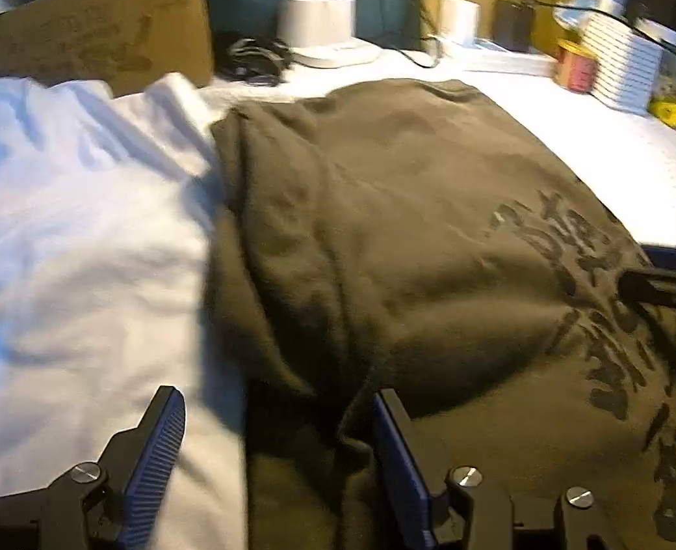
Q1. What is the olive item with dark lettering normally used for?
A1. Wearing as clothing

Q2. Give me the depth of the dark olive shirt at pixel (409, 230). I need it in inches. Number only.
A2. 7.1

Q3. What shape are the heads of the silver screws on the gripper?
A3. The screw heads are round.

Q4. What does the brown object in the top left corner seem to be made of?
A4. Cardboard

